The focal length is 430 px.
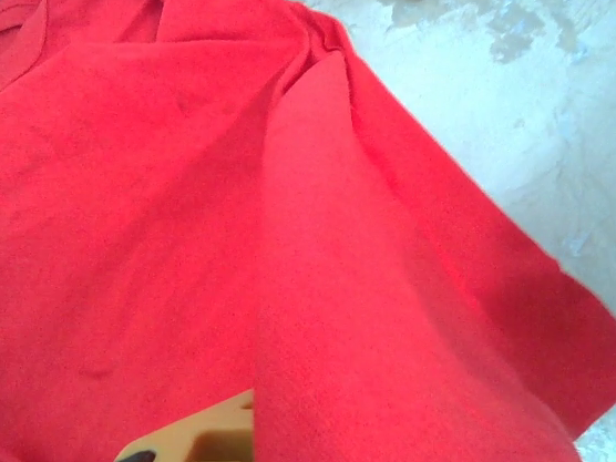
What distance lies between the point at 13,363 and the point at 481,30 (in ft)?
1.348

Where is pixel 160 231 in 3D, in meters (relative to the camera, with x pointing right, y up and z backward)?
(-0.097, 0.000, -0.279)

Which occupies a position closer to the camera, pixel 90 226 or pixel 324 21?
pixel 90 226

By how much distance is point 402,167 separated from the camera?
0.286 metres

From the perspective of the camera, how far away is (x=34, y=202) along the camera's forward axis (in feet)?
0.928

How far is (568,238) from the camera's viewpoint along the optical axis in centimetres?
28.7

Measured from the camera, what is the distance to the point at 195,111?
1.004 ft

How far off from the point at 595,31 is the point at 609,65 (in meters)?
0.034

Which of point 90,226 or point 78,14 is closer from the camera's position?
point 90,226

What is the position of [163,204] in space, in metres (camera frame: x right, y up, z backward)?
(-0.097, 0.018, -0.284)

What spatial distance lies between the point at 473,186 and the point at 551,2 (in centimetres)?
19.8

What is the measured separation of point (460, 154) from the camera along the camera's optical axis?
31.1 cm

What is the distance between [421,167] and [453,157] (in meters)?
0.038

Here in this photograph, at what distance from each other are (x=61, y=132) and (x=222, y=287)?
0.160 meters

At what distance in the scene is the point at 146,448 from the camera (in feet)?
0.208

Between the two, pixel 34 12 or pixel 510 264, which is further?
pixel 34 12

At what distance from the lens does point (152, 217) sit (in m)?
0.281

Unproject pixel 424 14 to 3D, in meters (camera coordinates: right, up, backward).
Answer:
(0.095, 0.176, -0.359)

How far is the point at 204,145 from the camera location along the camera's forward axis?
297 millimetres

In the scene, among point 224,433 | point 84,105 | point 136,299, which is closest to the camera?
point 224,433

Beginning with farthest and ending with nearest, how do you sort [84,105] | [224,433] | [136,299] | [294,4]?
[294,4], [84,105], [136,299], [224,433]

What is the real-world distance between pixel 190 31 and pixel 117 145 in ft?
0.336

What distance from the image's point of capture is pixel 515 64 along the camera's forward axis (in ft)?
1.113
